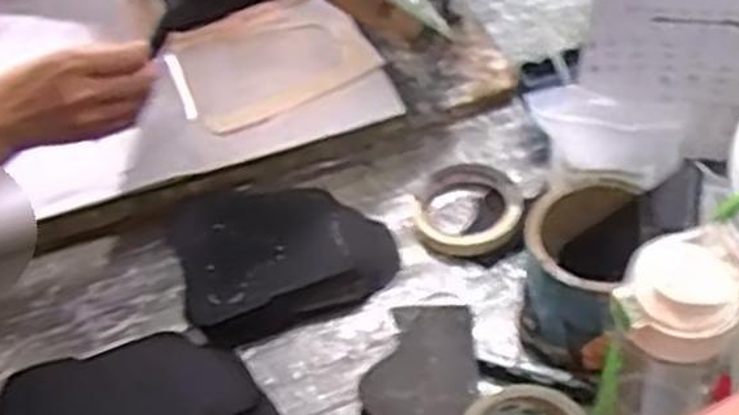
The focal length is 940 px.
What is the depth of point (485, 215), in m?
0.806
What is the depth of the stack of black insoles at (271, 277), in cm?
78.8
